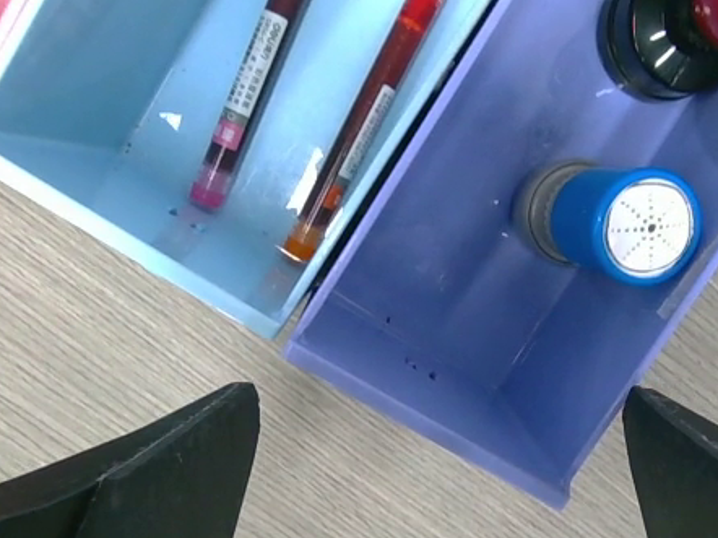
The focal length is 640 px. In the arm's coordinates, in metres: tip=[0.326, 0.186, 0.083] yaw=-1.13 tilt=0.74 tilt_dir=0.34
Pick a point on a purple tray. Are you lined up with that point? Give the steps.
Purple tray: pixel (506, 353)
Going straight down, the gripper lands at: (434, 390)
Offset right in the image: about 0.028 m
Offset up in the image: about -0.001 m
Image right, in the arm's axes = (cos(yaw), sin(yaw)) = (cos(-1.13), sin(-1.13)) = (0.427, -0.904)
Image up, in the arm's axes = (-sin(yaw), cos(yaw)) = (0.904, 0.427)
Move = offset right * image right + offset up * image up = 0.028 * (0.427, -0.904) + (-0.001) * (0.904, 0.427) = (0.011, -0.026) m
Goal = tip + move = (0.326, 0.186) + (0.011, -0.026) = (0.337, 0.160) m
Length of the move = sqrt(0.011^2 + (-0.026)^2) = 0.028 m
Lined up (within 0.02 m)? 0.028 >= 0.02, so no
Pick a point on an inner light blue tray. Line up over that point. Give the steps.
Inner light blue tray: pixel (95, 112)
Going straight down, the gripper lands at: (434, 390)
Offset right in the image: about -0.088 m
Offset up in the image: about 0.070 m
Image right, in the arm's axes = (cos(yaw), sin(yaw)) = (cos(-1.13), sin(-1.13)) = (0.427, -0.904)
Image up, in the arm's axes = (-sin(yaw), cos(yaw)) = (0.904, 0.427)
Move = offset right * image right + offset up * image up = -0.088 * (0.427, -0.904) + 0.070 * (0.904, 0.427) = (0.026, 0.109) m
Goal = tip + move = (0.326, 0.186) + (0.026, 0.109) = (0.352, 0.295) m
Length of the move = sqrt(0.026^2 + 0.109^2) = 0.112 m
Lined up to begin with (within 0.02 m)? 0.112 >= 0.02, so no
